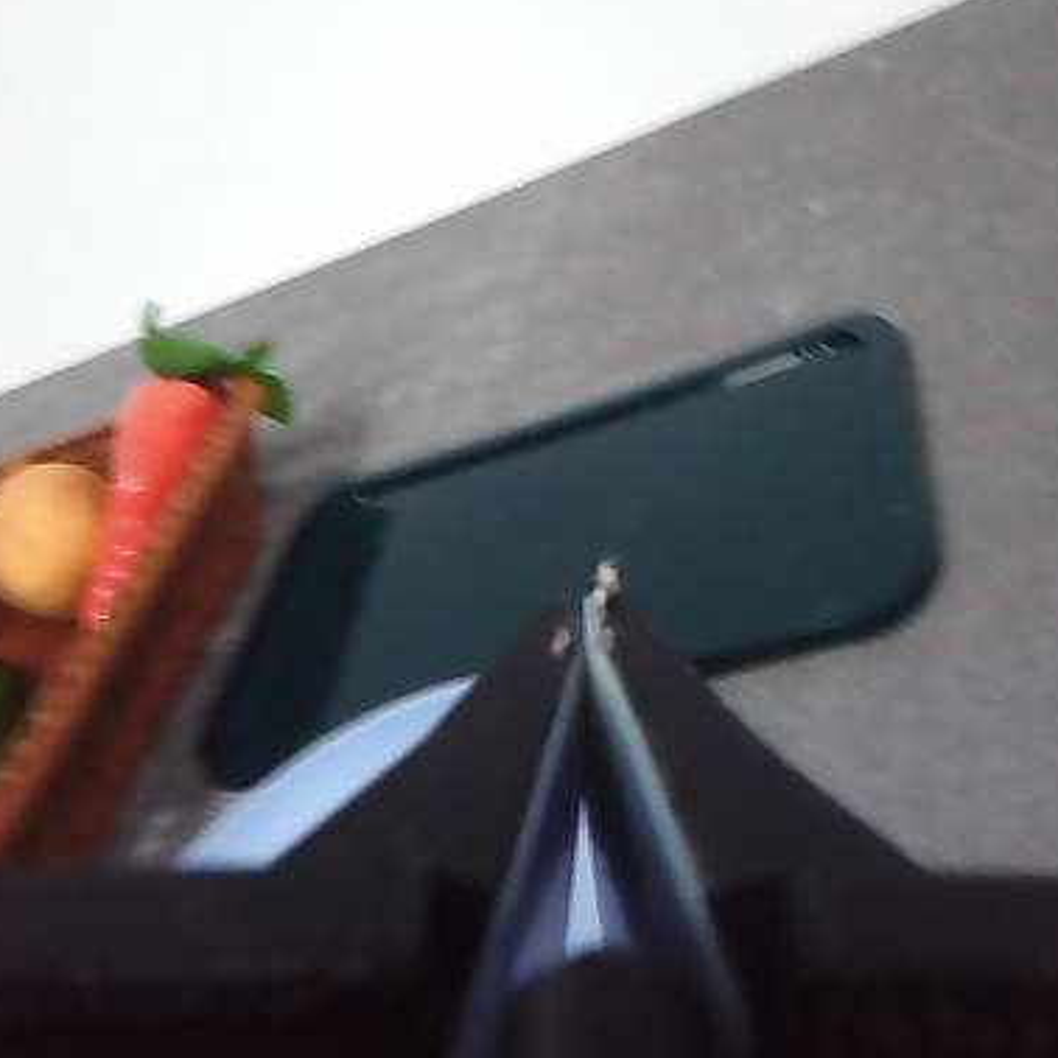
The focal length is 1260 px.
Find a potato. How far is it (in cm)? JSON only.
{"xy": [37, 519], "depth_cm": 52.8}
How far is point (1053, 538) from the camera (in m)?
0.358
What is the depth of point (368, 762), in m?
0.385
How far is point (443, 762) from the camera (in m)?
0.093
